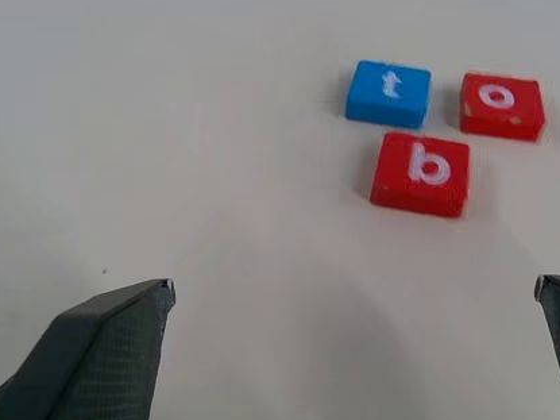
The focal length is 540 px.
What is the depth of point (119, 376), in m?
0.078
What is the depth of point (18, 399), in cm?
6.1
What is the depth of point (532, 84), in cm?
21.0
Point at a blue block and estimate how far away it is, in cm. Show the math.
Pixel: (387, 95)
Edges: (350, 88), (428, 101)
Apparent size = √((428 - 350)² + (101 - 88)²) = 79 px
Real size ≈ 3.0 cm
Depth = focal length · real size / apparent size = 540 · 3.0 / 79 = 20.5 cm
